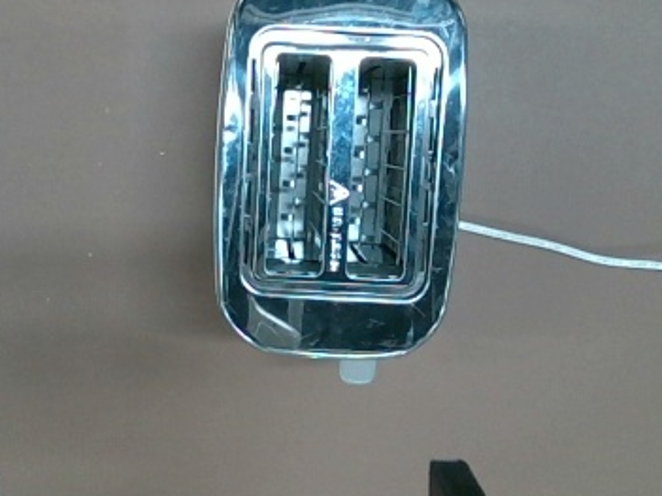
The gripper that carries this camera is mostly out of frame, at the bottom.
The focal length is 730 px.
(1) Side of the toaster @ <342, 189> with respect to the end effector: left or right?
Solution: right
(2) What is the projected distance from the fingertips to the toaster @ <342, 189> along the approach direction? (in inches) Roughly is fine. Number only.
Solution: 12
